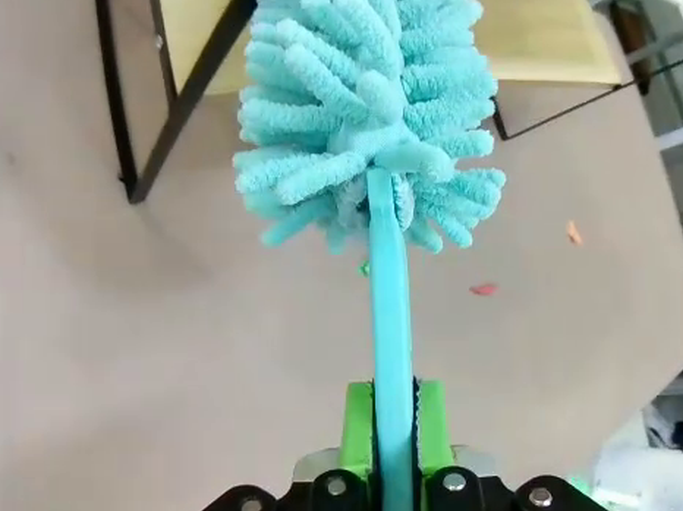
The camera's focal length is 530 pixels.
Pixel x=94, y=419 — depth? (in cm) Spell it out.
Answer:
thirty-two centimetres
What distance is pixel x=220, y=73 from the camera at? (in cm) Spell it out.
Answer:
twenty-three centimetres
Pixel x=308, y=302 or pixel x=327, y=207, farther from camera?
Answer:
pixel x=308, y=302
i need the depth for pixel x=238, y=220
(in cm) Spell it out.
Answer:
thirty-nine centimetres
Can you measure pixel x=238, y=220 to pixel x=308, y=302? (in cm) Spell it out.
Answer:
eight centimetres
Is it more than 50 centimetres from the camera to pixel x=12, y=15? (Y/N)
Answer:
N
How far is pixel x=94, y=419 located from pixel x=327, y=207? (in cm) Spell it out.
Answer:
twenty-six centimetres
